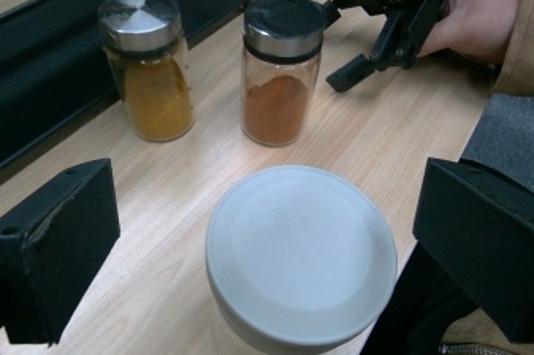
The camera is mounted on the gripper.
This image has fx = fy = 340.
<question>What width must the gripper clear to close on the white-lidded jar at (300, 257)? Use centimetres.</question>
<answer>That'd be about 4.9 centimetres.</answer>
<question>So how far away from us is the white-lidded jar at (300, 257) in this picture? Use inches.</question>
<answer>I'd estimate 3.4 inches.</answer>
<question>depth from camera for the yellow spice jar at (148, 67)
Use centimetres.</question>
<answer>Roughly 20.9 centimetres.</answer>
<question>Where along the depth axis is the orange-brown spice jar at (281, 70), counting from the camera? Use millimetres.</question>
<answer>The camera is 209 millimetres from the orange-brown spice jar at (281, 70).</answer>
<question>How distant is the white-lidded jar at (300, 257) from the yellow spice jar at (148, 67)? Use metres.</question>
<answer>It's about 0.166 metres.</answer>
